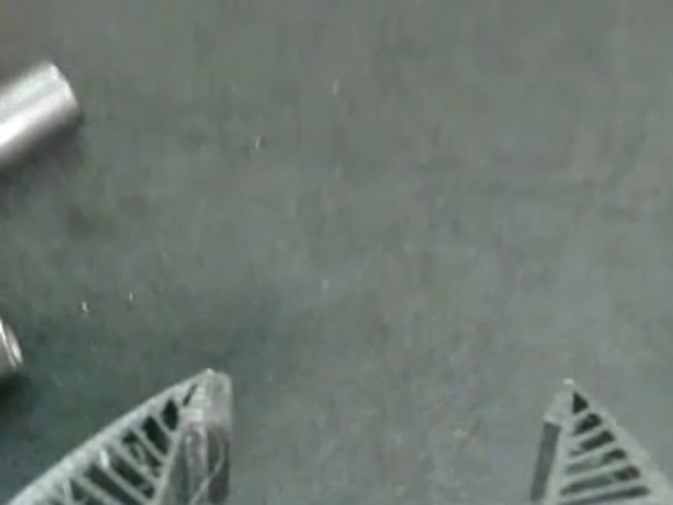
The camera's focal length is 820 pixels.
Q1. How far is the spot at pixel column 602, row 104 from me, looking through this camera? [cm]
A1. 23.5 cm.

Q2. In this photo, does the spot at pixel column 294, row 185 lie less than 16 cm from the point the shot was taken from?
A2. No.

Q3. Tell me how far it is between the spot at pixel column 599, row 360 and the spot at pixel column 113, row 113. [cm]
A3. 13.8 cm.

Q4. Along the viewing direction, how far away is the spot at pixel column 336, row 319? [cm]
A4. 20.0 cm.

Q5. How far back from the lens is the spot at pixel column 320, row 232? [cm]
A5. 20.8 cm.

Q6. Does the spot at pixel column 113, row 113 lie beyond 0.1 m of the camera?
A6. Yes.

